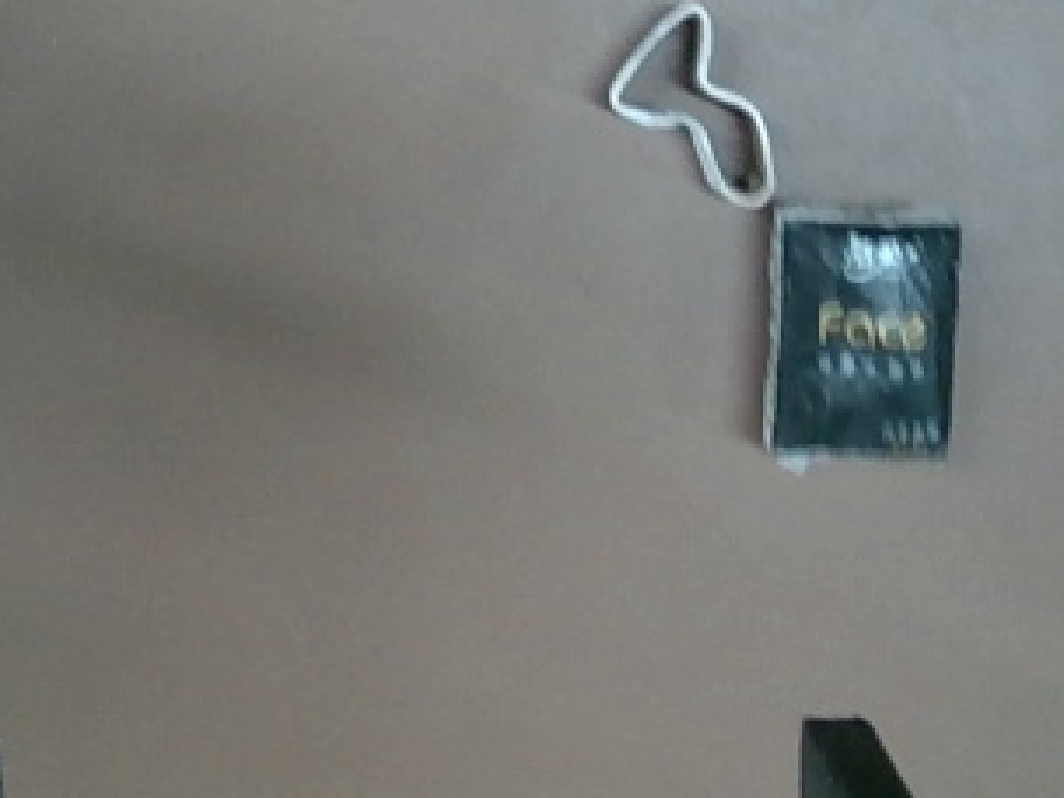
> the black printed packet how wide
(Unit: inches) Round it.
2 inches
